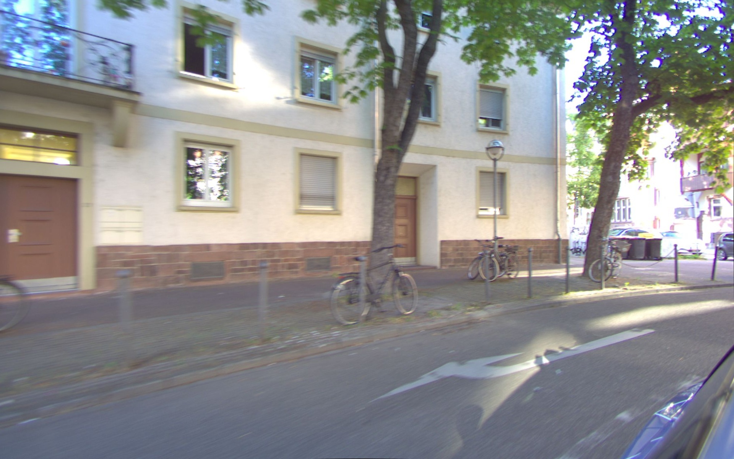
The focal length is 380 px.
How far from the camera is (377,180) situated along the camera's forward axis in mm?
7836

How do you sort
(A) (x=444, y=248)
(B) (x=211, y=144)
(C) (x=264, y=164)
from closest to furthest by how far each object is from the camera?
1. (B) (x=211, y=144)
2. (C) (x=264, y=164)
3. (A) (x=444, y=248)

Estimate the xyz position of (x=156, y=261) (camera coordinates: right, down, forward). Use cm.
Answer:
(-461, 78, 850)

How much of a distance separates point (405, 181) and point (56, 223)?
33.9ft

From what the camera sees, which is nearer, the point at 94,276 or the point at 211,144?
the point at 94,276

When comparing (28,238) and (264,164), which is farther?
(264,164)

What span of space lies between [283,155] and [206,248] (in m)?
3.09

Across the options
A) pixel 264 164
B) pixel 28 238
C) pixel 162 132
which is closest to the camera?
pixel 28 238

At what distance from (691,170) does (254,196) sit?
43.6m

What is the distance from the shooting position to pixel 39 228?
754cm

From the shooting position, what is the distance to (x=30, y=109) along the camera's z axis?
7.24 m

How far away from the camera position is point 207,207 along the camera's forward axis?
9.15 m

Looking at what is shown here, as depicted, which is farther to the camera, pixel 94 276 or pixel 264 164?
pixel 264 164

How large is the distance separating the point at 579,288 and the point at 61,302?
35.3 feet

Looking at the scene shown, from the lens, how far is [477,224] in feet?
44.3

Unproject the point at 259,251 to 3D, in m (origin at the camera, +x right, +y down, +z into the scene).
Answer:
(-2.68, 0.67, 9.89)

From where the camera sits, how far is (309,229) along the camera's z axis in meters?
10.7

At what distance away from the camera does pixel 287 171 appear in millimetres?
10422

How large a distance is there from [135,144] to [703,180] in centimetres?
4415

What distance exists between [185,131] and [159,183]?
1.35 meters

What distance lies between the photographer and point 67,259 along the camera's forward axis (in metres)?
7.80

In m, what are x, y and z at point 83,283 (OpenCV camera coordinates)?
(-5.68, 1.14, 7.74)

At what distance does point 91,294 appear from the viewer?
772 cm
